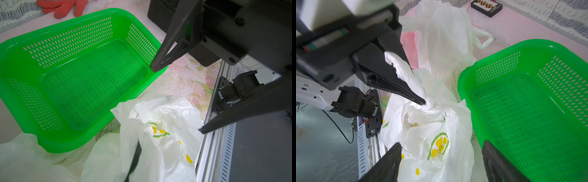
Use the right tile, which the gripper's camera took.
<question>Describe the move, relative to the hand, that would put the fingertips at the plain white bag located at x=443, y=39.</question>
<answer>Right: 0.3 cm / up: 7.8 cm / forward: 17.6 cm</answer>
